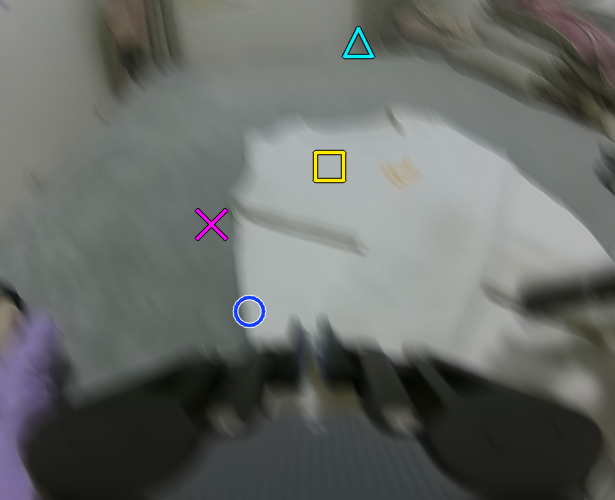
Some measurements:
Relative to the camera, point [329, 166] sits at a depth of 31 centimetres.
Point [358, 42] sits 204 centimetres from the camera.
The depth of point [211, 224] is 26 centimetres.
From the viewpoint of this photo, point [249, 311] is 19 centimetres away.
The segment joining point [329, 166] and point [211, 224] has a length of 14 centimetres.
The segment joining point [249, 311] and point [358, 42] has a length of 263 centimetres.
